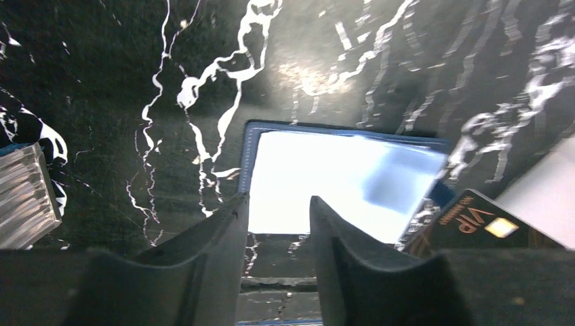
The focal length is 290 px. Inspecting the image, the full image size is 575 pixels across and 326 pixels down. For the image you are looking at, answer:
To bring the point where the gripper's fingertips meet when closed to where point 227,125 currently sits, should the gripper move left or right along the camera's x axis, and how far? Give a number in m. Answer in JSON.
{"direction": "left", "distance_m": 0.033}

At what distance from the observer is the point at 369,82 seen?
19.2 centimetres

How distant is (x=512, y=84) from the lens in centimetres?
21.4

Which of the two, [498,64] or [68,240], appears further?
[68,240]

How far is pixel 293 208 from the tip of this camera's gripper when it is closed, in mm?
90

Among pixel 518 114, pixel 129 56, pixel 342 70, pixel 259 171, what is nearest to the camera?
pixel 129 56

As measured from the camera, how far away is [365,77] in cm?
18.9

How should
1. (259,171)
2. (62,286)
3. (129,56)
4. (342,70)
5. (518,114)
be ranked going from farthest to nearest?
1. (518,114)
2. (259,171)
3. (342,70)
4. (129,56)
5. (62,286)

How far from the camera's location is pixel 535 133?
0.813 ft

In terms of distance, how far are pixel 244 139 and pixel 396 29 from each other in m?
0.12

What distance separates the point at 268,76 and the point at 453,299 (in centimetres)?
16.3

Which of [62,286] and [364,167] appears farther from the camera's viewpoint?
[364,167]

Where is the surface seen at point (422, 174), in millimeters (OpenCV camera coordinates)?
(108, 6, 224)

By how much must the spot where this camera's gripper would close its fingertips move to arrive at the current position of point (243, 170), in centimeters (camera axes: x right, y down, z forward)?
(-2.6, -1.4, 6.2)

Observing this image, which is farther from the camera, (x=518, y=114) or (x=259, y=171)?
(x=518, y=114)

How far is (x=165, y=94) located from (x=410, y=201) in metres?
0.20

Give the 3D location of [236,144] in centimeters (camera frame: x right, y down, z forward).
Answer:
(-3.1, -1.5, 20.2)

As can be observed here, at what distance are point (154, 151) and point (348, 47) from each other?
140 millimetres

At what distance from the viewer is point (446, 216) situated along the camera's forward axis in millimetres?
195

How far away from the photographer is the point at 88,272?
0.106 feet

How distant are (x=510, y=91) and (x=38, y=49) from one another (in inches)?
11.94

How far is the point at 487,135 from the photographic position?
23.9cm

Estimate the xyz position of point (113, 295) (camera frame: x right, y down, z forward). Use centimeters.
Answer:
(-2.1, 1.6, 3.7)

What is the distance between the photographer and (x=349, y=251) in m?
0.08

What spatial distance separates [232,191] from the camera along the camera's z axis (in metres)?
0.23

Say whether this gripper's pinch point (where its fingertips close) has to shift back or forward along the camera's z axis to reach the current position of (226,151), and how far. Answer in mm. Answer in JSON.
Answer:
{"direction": "forward", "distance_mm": 55}

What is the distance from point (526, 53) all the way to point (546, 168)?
4.94 inches
